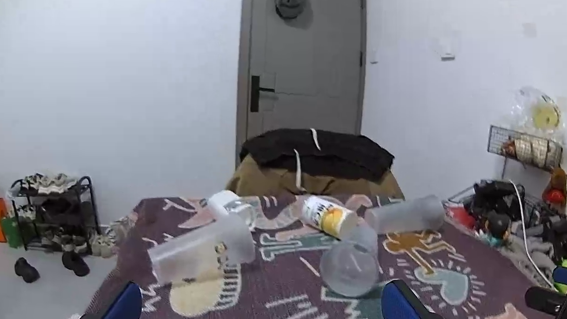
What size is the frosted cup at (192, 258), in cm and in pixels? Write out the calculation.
Physical size: about 15.5 cm
Edges: (154, 275), (250, 233)
Size in the image = sqrt((250 - 154)^2 + (275 - 233)^2) = 105 px
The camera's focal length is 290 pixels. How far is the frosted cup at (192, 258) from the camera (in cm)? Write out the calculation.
Depth = focal length * physical size / size in the image = 290 * 15.5 / 105 = 42.8 cm
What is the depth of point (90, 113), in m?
1.605
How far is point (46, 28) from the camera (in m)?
1.310
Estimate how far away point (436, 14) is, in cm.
100.3
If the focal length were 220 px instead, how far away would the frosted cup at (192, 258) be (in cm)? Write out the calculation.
Depth = focal length * physical size / size in the image = 220 * 15.5 / 105 = 32.5 cm
